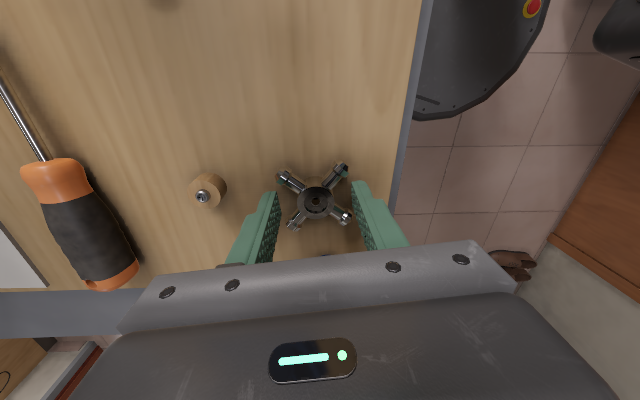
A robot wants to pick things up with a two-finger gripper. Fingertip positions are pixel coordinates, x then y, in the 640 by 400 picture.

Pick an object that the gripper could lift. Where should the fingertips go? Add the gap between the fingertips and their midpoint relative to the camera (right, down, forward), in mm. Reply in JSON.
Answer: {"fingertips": [[181, 167], [235, 207]], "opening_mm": 44, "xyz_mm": [-80, -8, 162]}

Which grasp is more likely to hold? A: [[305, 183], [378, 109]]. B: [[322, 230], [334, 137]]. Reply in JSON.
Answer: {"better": "B", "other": "finger_hits_object"}

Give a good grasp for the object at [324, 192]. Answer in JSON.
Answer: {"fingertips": [[270, 194], [354, 191]]}

